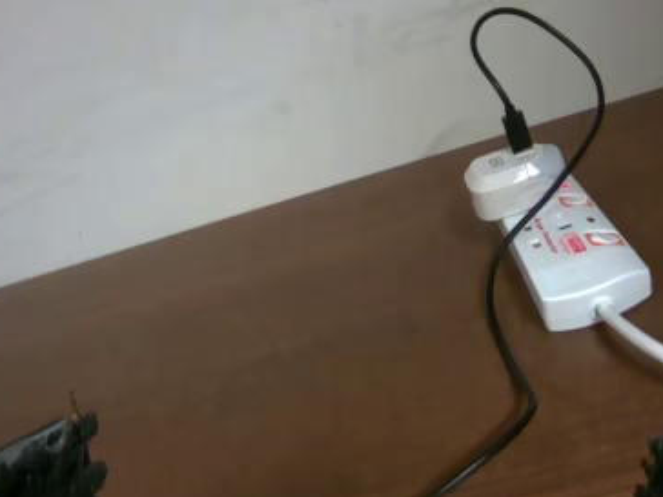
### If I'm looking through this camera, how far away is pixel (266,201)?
64.6 centimetres

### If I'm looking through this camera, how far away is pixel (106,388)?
45.5 centimetres

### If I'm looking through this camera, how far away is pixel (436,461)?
29.4 centimetres

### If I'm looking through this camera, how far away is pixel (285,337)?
43.0 centimetres

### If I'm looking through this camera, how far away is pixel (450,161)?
58.5 centimetres

